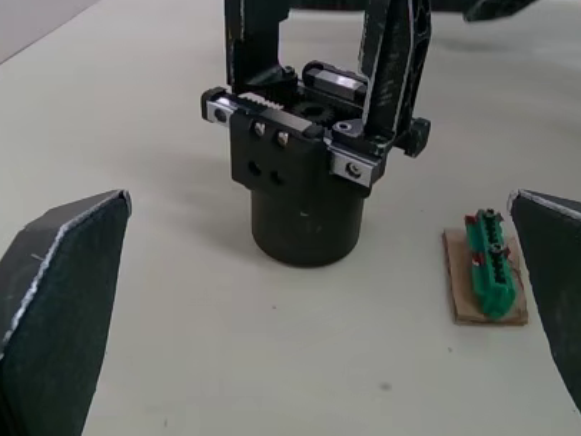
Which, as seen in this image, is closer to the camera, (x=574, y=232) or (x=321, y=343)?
(x=574, y=232)

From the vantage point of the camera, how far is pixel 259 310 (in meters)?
0.21

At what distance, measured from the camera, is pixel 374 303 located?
22.0cm

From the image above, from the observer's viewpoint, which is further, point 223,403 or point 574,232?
point 223,403

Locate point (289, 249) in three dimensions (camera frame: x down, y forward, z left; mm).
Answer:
(12, 227, 1)

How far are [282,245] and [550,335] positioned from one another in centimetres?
14.3

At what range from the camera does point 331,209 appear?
0.712 ft

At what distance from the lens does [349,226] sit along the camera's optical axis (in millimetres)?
230

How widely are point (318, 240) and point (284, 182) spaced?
0.099 feet

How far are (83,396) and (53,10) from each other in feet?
1.41

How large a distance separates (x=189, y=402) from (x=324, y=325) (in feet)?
0.18

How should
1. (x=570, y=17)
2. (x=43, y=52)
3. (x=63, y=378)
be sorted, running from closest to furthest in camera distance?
(x=63, y=378), (x=43, y=52), (x=570, y=17)

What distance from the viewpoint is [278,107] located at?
0.22 metres

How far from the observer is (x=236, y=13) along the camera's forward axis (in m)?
0.20

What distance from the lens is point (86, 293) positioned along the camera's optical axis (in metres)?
0.08

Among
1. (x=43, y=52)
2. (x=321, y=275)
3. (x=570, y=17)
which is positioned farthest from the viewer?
(x=570, y=17)

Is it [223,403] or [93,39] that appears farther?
[93,39]

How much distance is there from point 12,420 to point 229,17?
172 mm

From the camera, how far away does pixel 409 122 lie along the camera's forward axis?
0.20 metres

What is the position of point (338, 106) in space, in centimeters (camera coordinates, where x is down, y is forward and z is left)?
(-4.4, 22.1, -1.9)

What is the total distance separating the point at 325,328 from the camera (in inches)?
8.25

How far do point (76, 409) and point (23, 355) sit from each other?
0.02 metres

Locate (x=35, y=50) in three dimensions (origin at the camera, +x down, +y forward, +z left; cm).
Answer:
(-11.5, 37.3, 17.6)
